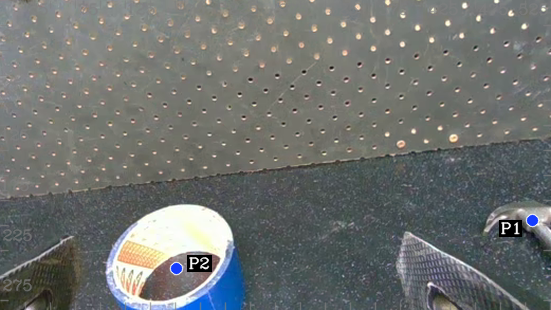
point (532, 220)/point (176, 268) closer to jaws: point (176, 268)
